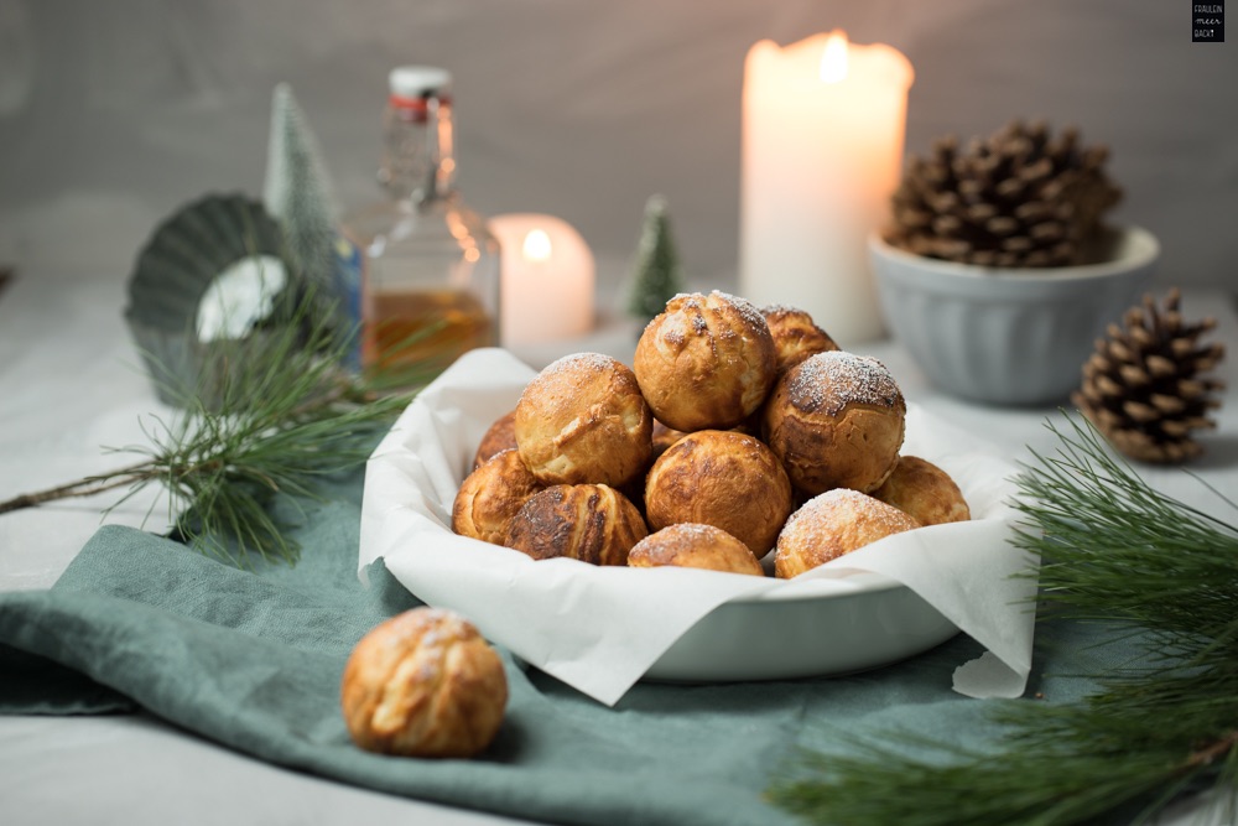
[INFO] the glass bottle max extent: 6 in
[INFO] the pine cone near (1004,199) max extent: 4 in
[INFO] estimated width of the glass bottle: 3 in
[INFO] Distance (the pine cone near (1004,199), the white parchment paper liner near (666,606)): 14 in
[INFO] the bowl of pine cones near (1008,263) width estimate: 5 in
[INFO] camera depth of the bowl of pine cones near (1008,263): 37 in
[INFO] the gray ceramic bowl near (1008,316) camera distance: 37 in
